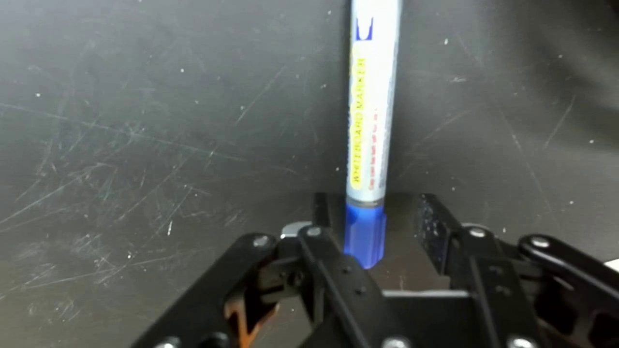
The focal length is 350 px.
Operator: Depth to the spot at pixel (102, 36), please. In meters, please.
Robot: 0.147 meters
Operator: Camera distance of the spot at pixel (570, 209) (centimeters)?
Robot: 17.9 centimeters
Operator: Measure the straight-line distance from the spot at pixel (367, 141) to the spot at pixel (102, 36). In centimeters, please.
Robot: 11.8 centimeters
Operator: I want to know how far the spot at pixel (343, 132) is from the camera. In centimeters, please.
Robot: 16.4 centimeters
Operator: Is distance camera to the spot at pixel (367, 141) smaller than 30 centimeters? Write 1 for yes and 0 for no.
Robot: 1
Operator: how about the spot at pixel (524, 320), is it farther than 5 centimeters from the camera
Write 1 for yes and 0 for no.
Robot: 1
